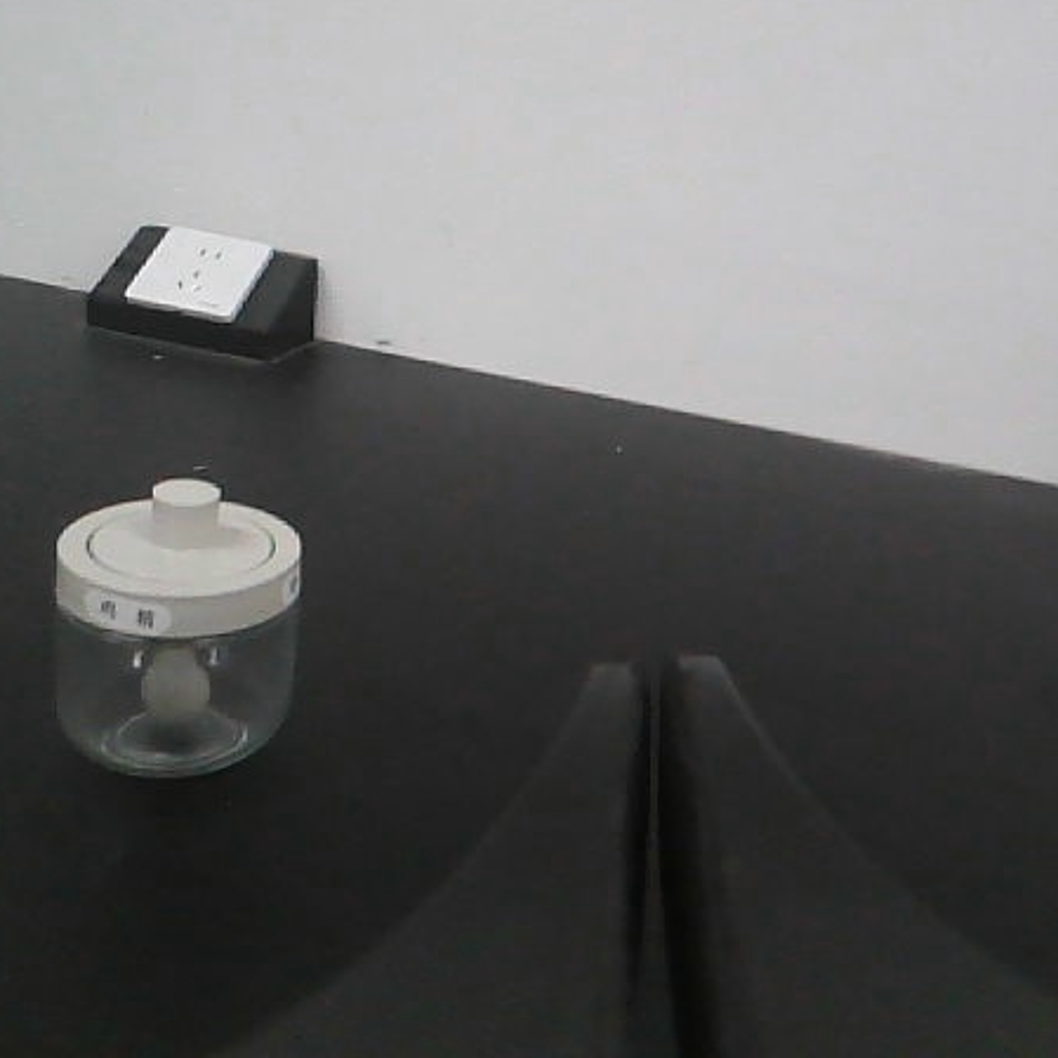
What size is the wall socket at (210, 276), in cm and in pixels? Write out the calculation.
Real size ≈ 8.8 cm
Opposite edges: (144, 262), (252, 285)
Apparent size = √((252 − 144)² + (285 − 262)²) = 110 px
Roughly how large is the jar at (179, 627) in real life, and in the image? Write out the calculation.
Real size ≈ 10.4 cm
Opposite edges: (179, 479), (179, 774)
Apparent size = 774 − 479 = 295 px
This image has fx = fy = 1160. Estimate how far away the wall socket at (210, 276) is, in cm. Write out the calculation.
Distance from the camera = focal length × real size ÷ apparent size = 1160 × 8.8 ÷ 110 = 92.8 cm
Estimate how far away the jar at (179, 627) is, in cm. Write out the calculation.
Distance from the camera = focal length × real size ÷ apparent size = 1160 × 10.4 ÷ 295 = 40.9 cm
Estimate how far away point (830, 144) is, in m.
0.87
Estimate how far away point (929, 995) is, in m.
0.07
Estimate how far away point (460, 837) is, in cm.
41.4
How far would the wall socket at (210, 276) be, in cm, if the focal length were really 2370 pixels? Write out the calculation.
Distance from the camera = focal length × real size ÷ apparent size = 2370 × 8.8 ÷ 110 = 189.6 cm
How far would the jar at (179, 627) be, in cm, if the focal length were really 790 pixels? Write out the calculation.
Distance from the camera = focal length × real size ÷ apparent size = 790 × 10.4 ÷ 295 = 27.9 cm
